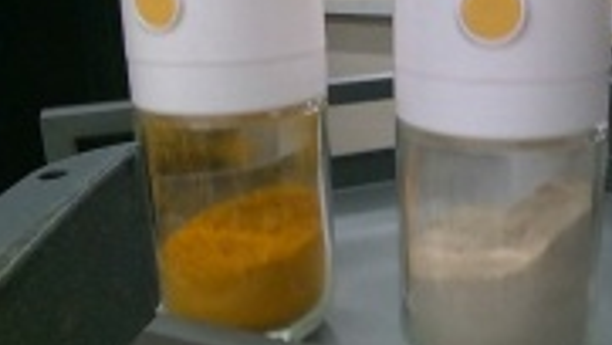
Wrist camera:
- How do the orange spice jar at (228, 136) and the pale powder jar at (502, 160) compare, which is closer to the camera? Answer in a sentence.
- Of the orange spice jar at (228, 136) and the pale powder jar at (502, 160), nearest the camera position is the pale powder jar.
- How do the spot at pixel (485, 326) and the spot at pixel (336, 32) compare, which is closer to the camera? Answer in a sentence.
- Of the spot at pixel (485, 326) and the spot at pixel (336, 32), nearest the camera position is the spot at pixel (485, 326).
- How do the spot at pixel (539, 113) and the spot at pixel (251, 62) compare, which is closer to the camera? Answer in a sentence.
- Of the spot at pixel (539, 113) and the spot at pixel (251, 62), nearest the camera position is the spot at pixel (539, 113).
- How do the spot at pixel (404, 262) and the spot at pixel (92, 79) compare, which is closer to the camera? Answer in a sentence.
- Of the spot at pixel (404, 262) and the spot at pixel (92, 79), nearest the camera position is the spot at pixel (404, 262).
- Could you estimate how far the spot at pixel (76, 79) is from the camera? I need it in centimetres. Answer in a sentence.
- The camera sees the spot at pixel (76, 79) at a depth of 175.5 cm.
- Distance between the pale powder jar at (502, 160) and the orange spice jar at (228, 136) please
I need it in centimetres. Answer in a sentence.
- The actual distance between the pale powder jar at (502, 160) and the orange spice jar at (228, 136) is close to 8.6 cm.
